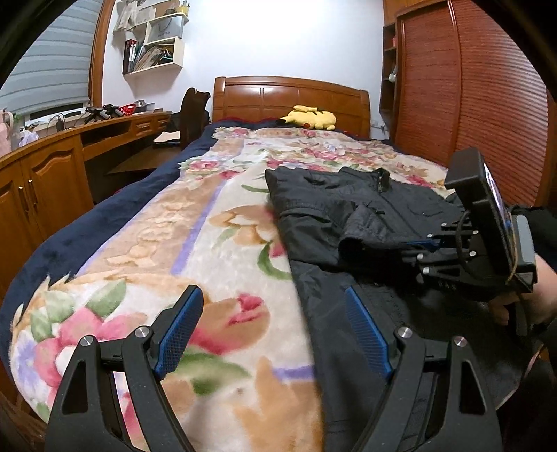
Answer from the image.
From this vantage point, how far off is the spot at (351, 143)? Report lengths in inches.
Its depth is about 51.1 in.
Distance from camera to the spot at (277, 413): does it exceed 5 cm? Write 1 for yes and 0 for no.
1
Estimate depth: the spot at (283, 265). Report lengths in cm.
26.1 cm, roughly.
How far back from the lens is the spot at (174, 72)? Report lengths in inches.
Roughly 52.6 in from the viewpoint.
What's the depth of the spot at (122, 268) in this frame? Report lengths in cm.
22.7 cm or so.
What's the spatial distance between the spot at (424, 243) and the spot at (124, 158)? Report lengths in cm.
Around 147.8 cm.
